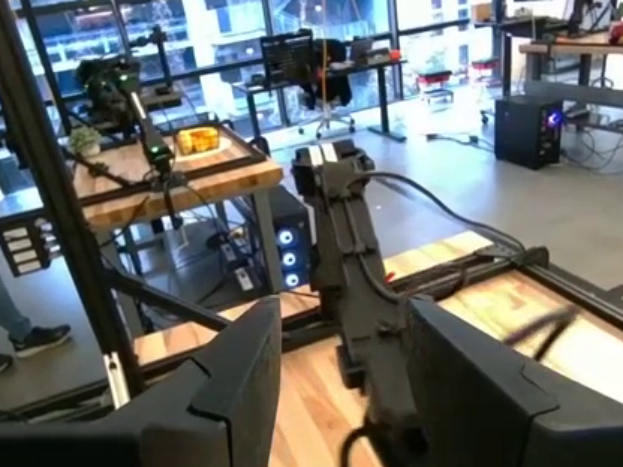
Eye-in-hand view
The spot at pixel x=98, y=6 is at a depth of 452.6 centimetres.
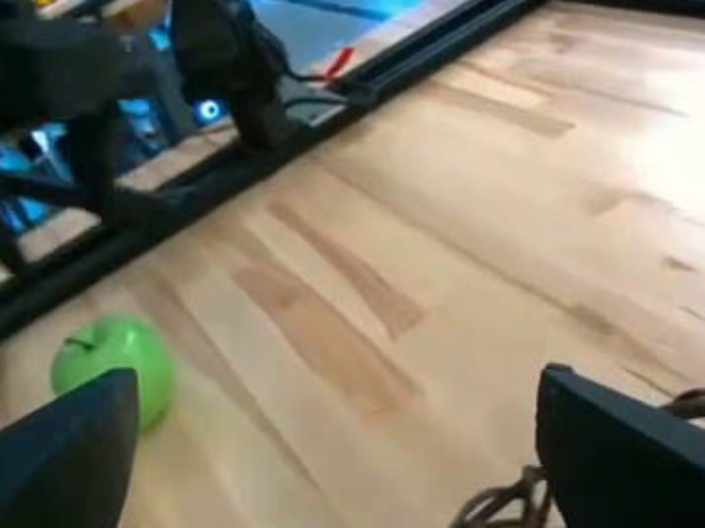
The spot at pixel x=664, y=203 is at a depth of 47.4 centimetres.
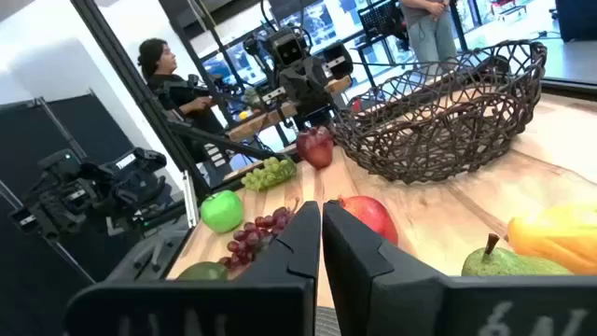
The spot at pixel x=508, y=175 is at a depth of 37.5 centimetres.
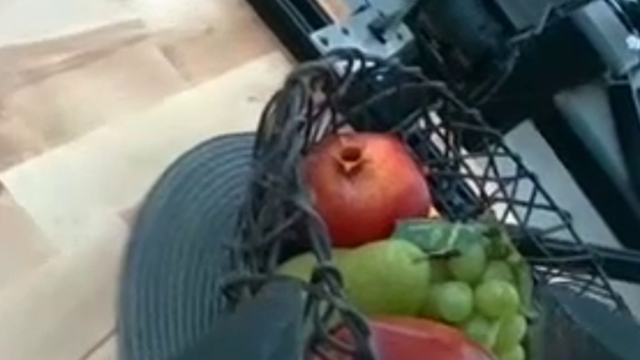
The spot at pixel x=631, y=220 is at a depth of 96.3 centimetres.
